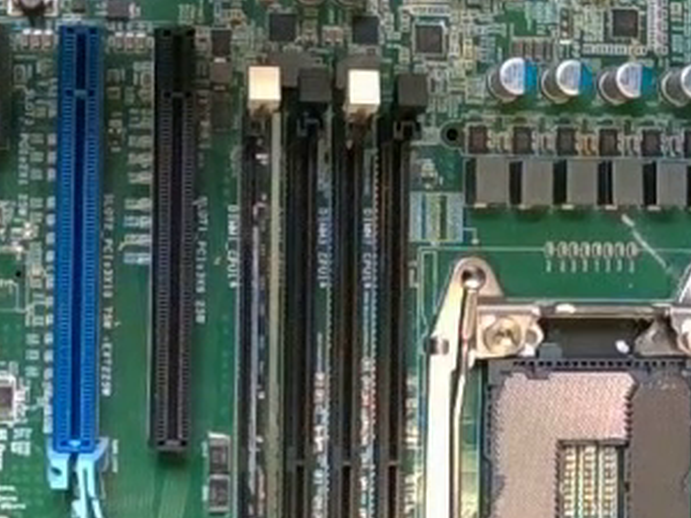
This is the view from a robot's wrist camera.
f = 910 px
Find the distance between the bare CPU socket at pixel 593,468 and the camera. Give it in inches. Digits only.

8.6

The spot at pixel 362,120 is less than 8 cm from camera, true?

no

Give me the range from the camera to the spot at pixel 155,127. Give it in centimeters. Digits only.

19.1

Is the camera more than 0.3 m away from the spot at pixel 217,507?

no

